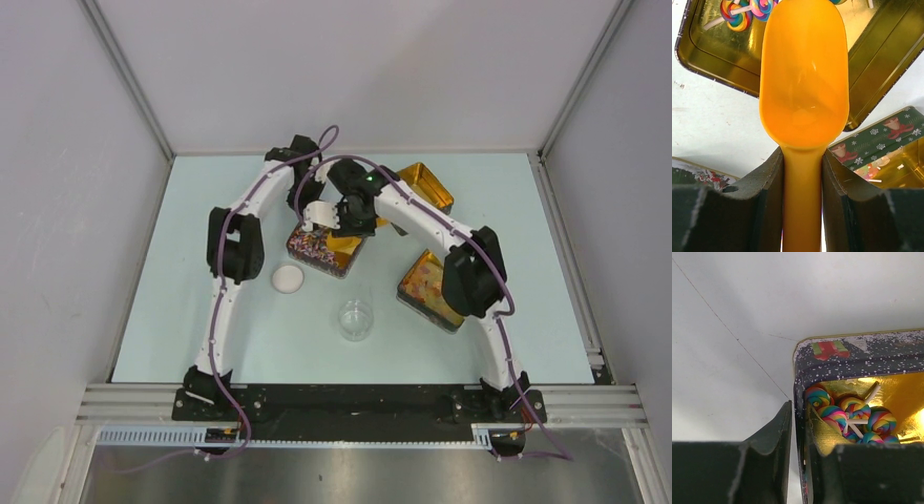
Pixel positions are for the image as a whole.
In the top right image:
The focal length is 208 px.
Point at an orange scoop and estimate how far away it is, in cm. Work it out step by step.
Position in the image: (803, 77)
Edges: (762, 124), (844, 124)
Size in the image = 844 - 762 = 82 px
Real size ≈ 4.9 cm
Depth = focal length · real size / size in the image = 208 · 4.9 / 82 = 12.4 cm
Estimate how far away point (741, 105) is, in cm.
22.5
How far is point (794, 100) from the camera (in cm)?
12.9
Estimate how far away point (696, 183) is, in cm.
23.6
